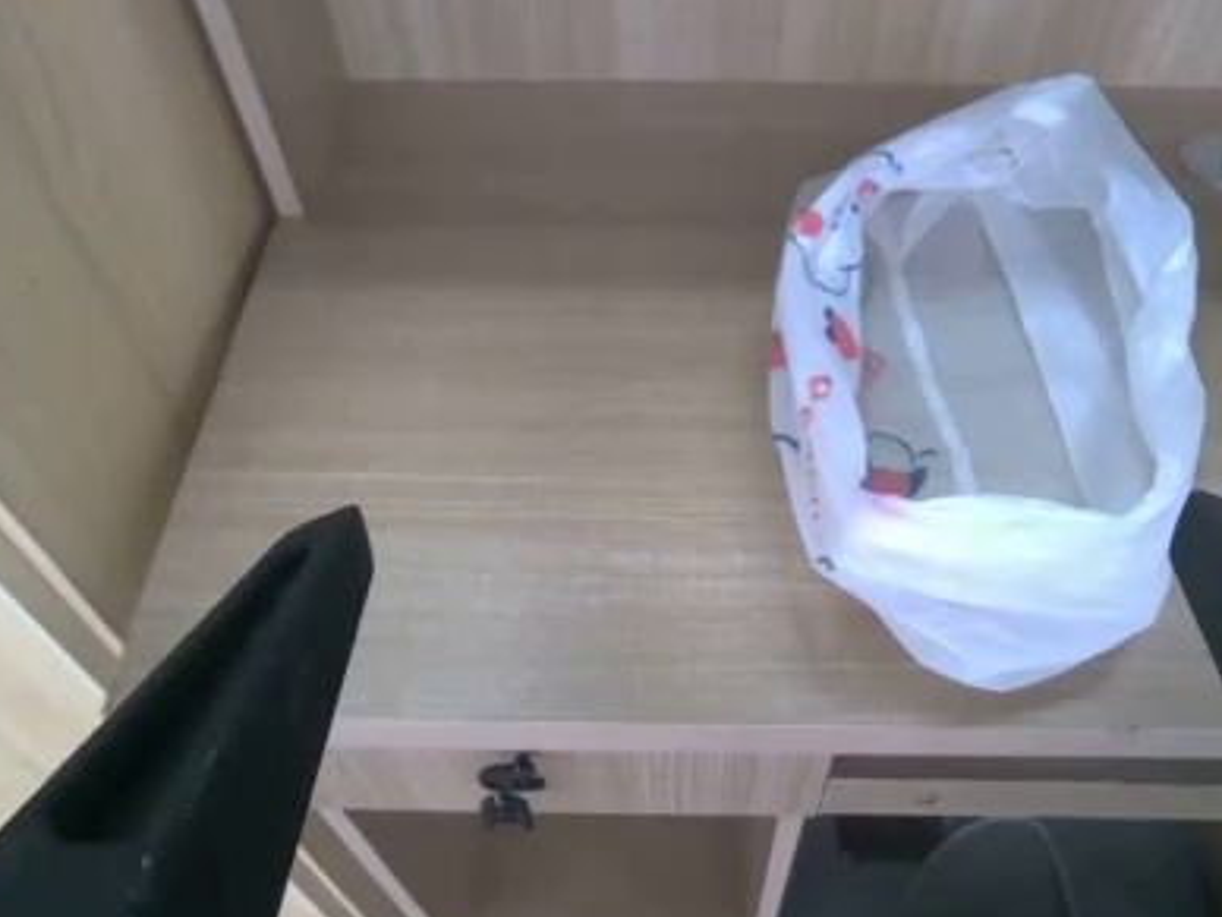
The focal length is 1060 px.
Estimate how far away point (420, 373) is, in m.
0.537
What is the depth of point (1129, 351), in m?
0.485
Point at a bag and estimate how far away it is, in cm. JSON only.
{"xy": [981, 367], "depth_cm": 53.4}
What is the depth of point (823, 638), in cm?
45.1
